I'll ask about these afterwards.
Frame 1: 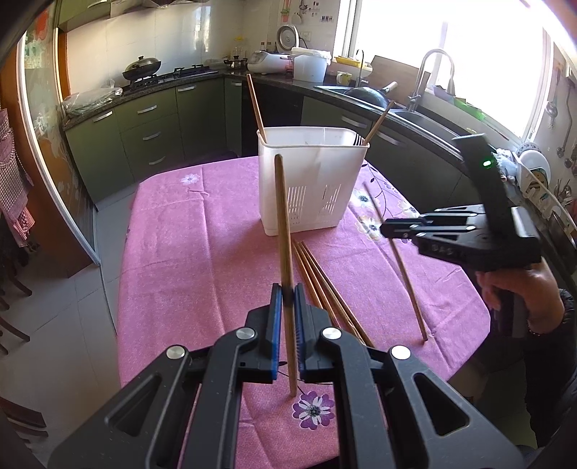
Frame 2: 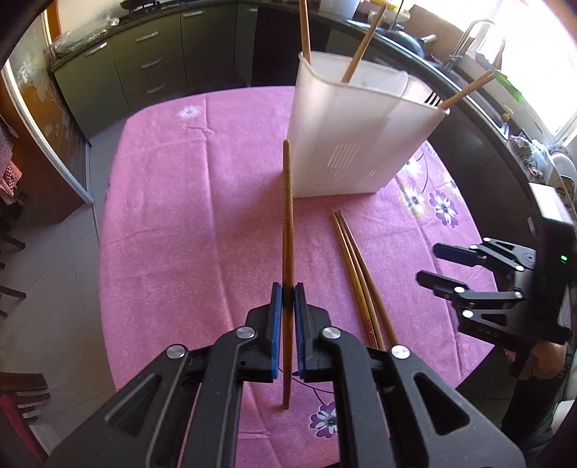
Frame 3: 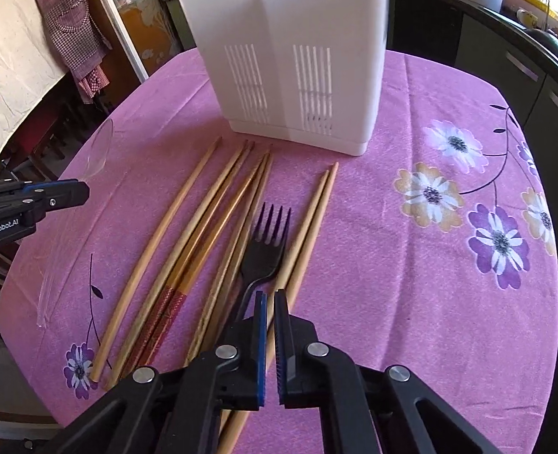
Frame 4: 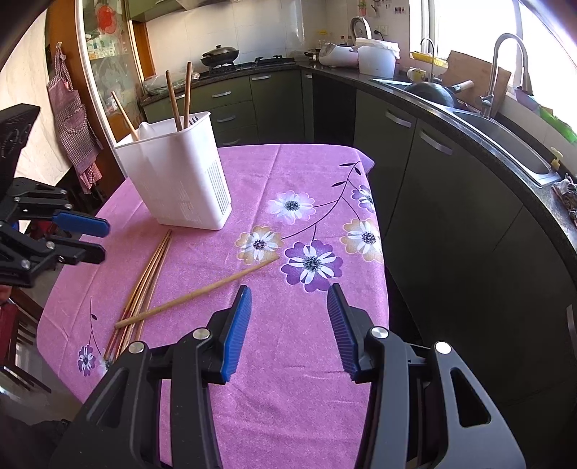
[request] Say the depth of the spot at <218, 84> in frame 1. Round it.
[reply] 1.37 meters
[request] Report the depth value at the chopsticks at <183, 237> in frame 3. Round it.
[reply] 0.19 meters
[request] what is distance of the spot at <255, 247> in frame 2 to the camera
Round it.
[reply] 0.23 meters
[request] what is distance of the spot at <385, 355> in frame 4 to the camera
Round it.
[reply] 0.06 meters
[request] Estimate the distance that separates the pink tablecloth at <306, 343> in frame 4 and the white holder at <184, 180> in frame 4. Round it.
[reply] 0.23 meters
